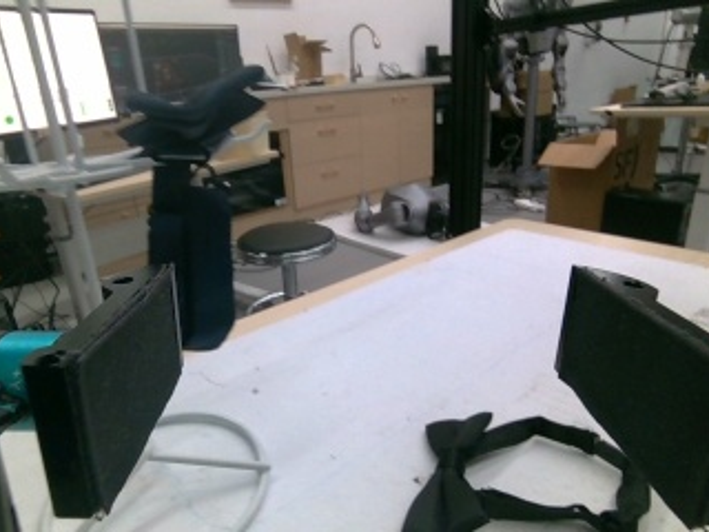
Who's farther from the camera here, the spot at (586, 462) or the spot at (333, 120)? Format: JSON Answer: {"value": "spot at (333, 120)"}
Estimate the distance that separates the spot at (333, 120) and the spot at (586, 462). Measure in cm. Format: JSON Answer: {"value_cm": 299}
Is the spot at (353, 87) further away from the camera than the spot at (492, 171)? Format: JSON Answer: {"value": false}
Guess how far the spot at (592, 69) is from the lens. Measure in cm. Format: JSON Answer: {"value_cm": 484}
How far apart are the spot at (353, 87) and the spot at (592, 69) in real space, point to point (cm)? Format: JSON Answer: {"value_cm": 300}
How far off is the spot at (605, 182) from whoever took this picture (cm)? Format: JSON Answer: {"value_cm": 218}
